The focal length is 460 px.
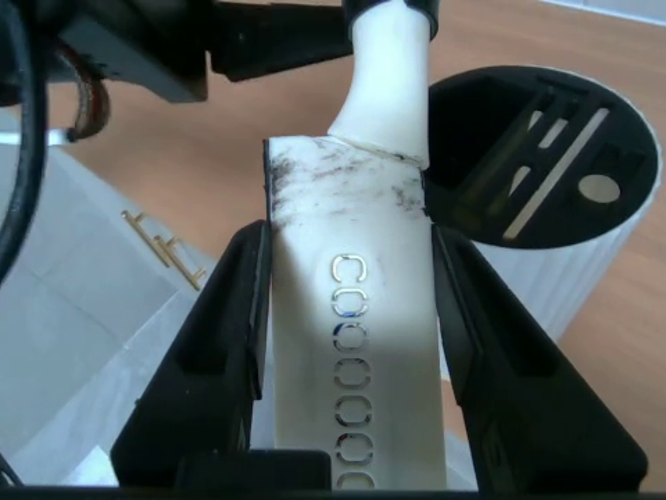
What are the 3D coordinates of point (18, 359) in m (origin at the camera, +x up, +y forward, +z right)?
(-0.263, 1.056, -0.759)

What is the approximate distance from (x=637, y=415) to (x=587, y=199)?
223 millimetres

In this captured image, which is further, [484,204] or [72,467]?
[72,467]

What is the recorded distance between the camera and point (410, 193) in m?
0.131

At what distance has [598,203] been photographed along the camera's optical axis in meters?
0.240

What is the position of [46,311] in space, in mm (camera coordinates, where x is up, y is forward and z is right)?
(-148, 1053, -687)

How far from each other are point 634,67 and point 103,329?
127.4cm

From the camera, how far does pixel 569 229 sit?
0.767 ft

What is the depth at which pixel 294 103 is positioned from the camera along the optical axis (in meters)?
0.674

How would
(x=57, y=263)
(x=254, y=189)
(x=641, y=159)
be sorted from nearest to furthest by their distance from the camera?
(x=641, y=159) < (x=254, y=189) < (x=57, y=263)

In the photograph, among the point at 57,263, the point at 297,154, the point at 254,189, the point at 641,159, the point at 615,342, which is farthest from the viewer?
the point at 57,263

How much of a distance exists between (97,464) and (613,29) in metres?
1.416

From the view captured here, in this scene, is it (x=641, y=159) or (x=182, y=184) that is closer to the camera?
(x=641, y=159)

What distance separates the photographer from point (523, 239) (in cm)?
23.4

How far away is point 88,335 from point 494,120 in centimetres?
120.7

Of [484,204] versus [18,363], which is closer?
[484,204]

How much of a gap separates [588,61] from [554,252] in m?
0.542

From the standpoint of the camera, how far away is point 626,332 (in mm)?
400

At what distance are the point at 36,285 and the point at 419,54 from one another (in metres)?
1.126

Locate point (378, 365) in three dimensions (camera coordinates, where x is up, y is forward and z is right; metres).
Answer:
(-0.030, 0.116, 0.011)

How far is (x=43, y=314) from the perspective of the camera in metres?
1.054

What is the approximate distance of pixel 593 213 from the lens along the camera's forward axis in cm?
23.8

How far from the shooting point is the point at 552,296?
23.6 cm
